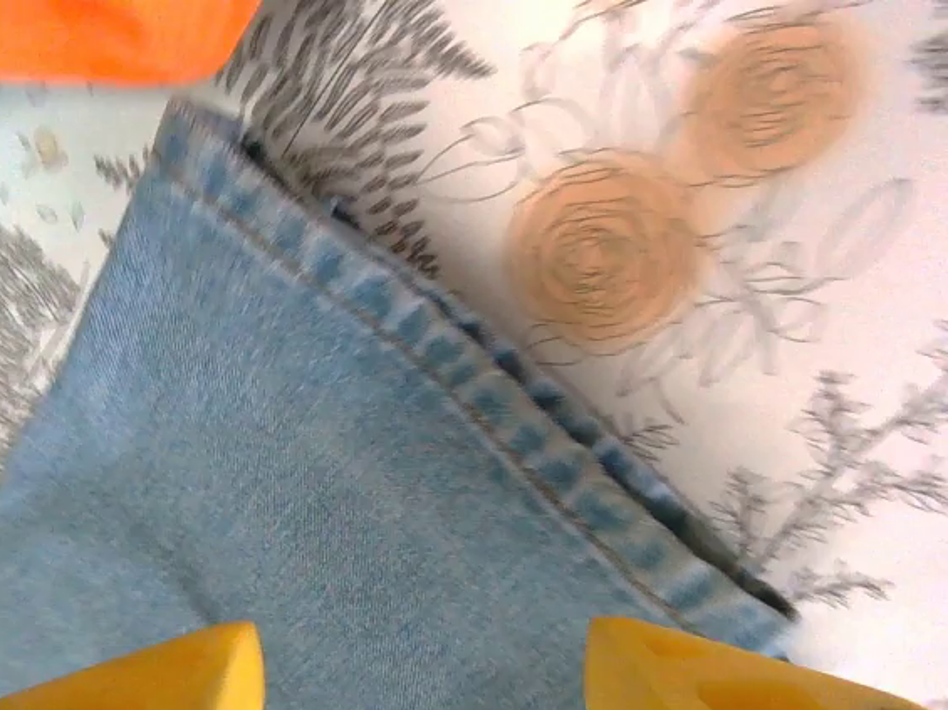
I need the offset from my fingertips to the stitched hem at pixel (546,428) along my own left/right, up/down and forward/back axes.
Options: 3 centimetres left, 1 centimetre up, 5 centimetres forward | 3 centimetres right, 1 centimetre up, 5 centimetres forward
3 centimetres right, 1 centimetre up, 5 centimetres forward

